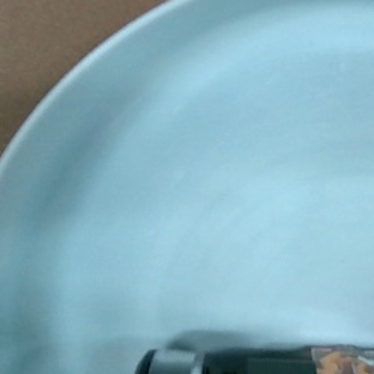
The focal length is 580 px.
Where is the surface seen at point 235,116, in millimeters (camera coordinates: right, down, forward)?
(12, -17, 138)

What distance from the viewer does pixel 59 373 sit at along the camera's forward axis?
15.5 centimetres

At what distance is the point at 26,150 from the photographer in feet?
0.418

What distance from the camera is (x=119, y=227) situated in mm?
147

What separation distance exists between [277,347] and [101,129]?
2.78 inches

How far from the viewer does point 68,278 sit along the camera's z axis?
0.150 m

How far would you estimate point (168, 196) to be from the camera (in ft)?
0.473

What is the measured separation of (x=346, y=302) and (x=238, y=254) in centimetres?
3.1

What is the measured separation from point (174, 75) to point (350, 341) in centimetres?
8.1

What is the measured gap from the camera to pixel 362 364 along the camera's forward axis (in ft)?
0.456

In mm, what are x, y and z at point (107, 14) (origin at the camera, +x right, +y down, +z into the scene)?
(-17, -39, 138)

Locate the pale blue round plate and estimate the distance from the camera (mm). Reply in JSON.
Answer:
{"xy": [314, 164], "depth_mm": 140}

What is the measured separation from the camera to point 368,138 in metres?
0.137

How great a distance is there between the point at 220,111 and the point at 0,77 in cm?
5.0

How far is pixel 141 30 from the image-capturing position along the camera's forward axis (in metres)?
0.119
